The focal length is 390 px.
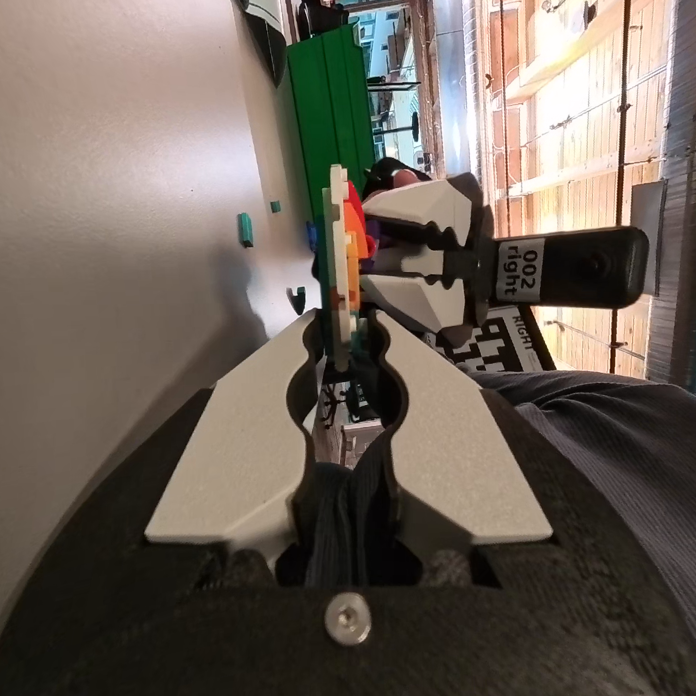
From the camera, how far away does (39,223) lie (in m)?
0.073

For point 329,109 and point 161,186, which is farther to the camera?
point 329,109

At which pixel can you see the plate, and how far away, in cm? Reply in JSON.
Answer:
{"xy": [336, 239], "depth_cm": 10.9}

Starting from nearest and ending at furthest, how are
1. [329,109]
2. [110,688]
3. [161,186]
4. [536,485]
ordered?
1. [110,688]
2. [536,485]
3. [161,186]
4. [329,109]

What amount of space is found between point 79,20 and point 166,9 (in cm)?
7.1

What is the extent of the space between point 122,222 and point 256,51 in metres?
0.300

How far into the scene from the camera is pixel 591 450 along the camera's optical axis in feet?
0.945

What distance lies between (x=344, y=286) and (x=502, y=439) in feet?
0.194

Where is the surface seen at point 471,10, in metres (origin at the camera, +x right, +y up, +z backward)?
(1.558, 4.215, -4.925)

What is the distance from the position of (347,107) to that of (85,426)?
57.9cm

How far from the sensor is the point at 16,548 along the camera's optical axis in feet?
0.195

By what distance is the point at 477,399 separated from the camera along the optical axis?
0.092m

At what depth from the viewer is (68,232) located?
8.0cm

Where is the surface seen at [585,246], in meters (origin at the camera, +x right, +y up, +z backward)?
(0.136, 0.058, -0.222)

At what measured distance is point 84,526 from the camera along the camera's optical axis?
0.064 m

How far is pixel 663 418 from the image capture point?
0.297m

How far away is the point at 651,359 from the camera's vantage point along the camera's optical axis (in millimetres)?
2605

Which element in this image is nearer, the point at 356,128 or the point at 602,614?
the point at 602,614
